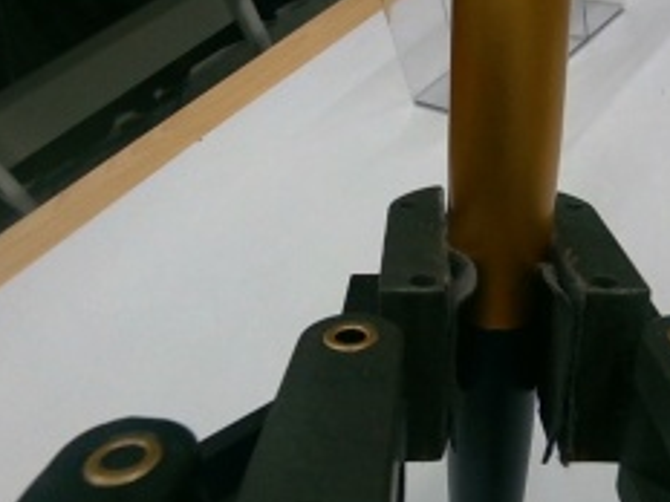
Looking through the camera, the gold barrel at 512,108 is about 8.2 centimeters away.
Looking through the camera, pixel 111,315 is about 30.1 centimeters away.
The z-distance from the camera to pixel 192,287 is 29.5 centimeters.
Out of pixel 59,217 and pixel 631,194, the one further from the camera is pixel 59,217.
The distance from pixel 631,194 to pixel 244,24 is 175.0 centimeters.
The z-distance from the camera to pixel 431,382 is 7.6 centimeters.
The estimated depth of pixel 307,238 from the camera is 29.2 centimeters.
